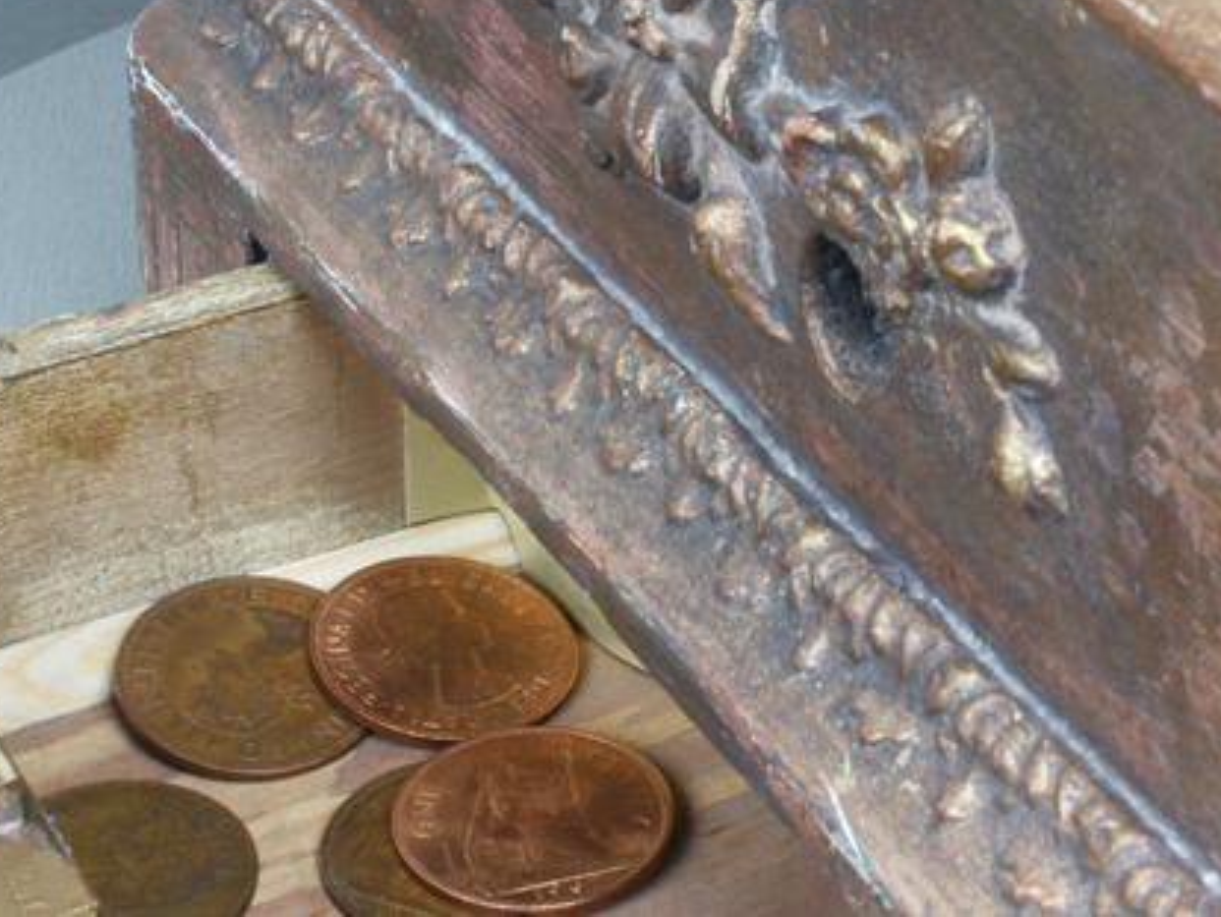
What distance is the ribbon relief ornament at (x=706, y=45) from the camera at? Depth: 0.478 m.
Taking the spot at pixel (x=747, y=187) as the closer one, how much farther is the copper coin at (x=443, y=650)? Approximately 0.093 m.
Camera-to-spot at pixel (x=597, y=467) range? Approximately 0.503 m.
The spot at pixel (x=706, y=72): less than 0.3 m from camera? no
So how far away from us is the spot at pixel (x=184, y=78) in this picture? It's 0.587 m away.
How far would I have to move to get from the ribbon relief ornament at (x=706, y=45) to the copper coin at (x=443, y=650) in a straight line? Just about 0.123 m.
